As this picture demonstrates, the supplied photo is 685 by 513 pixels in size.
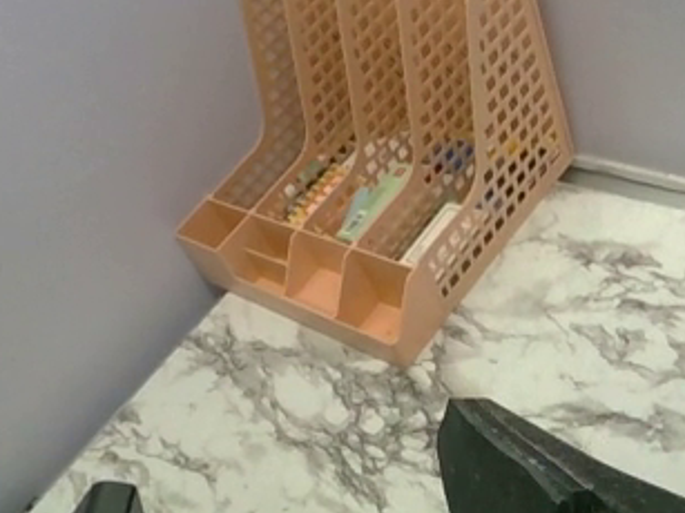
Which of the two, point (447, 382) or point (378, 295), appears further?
point (378, 295)

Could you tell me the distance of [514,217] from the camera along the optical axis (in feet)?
3.140

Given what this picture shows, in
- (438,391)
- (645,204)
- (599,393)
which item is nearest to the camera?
(599,393)

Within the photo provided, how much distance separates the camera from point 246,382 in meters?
0.955

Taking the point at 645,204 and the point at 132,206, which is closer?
the point at 645,204

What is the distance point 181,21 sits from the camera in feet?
3.205

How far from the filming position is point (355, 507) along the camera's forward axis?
80.0 centimetres

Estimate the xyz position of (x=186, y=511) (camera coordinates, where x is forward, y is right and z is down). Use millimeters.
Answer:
(864, -157, 258)

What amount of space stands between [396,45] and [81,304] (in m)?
0.452

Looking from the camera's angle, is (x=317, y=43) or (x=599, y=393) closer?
(x=599, y=393)

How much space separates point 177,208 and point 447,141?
1.055 feet

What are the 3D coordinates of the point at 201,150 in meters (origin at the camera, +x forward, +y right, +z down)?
(1.040, -0.168, -0.125)

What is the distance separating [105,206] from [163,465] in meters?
0.293

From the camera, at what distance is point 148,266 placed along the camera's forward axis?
1.027m

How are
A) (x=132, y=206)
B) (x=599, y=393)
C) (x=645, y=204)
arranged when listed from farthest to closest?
1. (x=132, y=206)
2. (x=645, y=204)
3. (x=599, y=393)

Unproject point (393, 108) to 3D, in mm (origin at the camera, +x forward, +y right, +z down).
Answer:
(1012, 55, -165)

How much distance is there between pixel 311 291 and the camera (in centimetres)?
97.8

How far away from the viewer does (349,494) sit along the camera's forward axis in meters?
0.813

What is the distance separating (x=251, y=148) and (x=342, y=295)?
277mm

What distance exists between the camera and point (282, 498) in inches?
32.86

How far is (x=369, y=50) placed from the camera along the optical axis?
3.149 feet

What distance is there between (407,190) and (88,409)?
0.451 metres

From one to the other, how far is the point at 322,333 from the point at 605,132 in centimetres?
35.9
